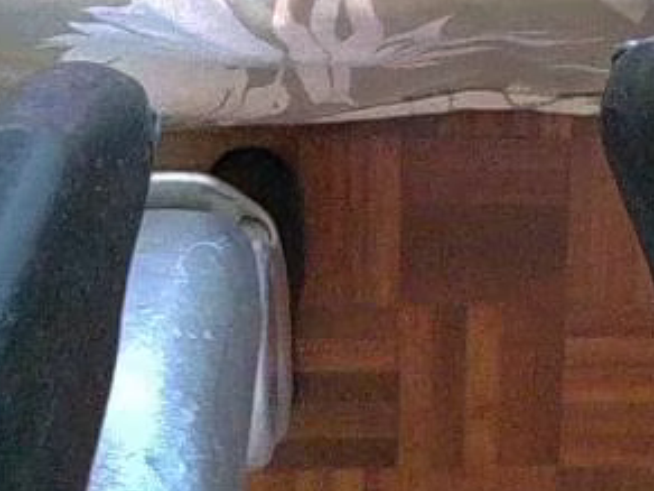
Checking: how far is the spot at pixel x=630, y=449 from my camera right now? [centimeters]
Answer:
The camera is 73.6 cm from the spot at pixel x=630, y=449.
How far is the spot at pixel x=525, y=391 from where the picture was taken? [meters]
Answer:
0.721 m.
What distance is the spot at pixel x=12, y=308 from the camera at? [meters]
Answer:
Its depth is about 0.061 m.
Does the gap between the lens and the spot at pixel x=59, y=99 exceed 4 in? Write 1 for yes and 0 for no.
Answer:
0
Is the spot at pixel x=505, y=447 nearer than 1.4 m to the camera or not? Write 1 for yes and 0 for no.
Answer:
1
